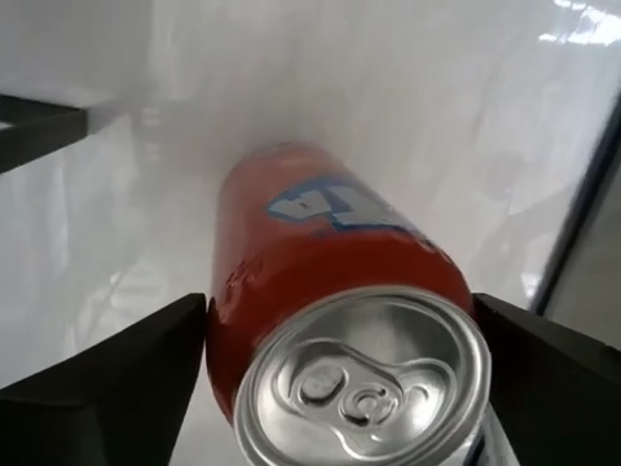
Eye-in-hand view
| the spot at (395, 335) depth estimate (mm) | 82 |
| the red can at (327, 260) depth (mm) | 80 |
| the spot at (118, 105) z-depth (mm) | 170 |
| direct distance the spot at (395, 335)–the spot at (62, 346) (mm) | 195 |
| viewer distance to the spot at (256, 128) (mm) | 184 |
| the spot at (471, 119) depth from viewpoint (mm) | 201 |
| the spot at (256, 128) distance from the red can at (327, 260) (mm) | 119 |
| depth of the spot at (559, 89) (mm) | 203 |
